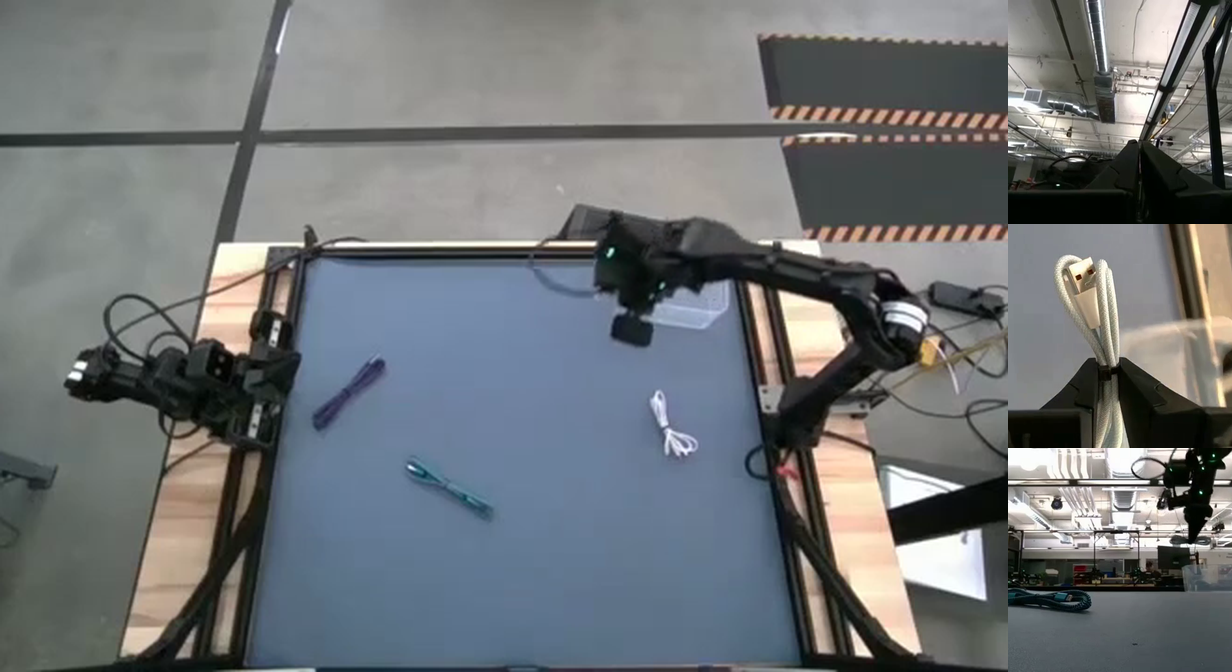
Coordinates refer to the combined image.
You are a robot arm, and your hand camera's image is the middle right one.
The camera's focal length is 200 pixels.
measured depth of the plug @ [1085, 283]:
0.10 metres.
point [1092, 274] z-depth:
0.10 metres.
sensor-to-point [1147, 316] distance:
0.30 metres.
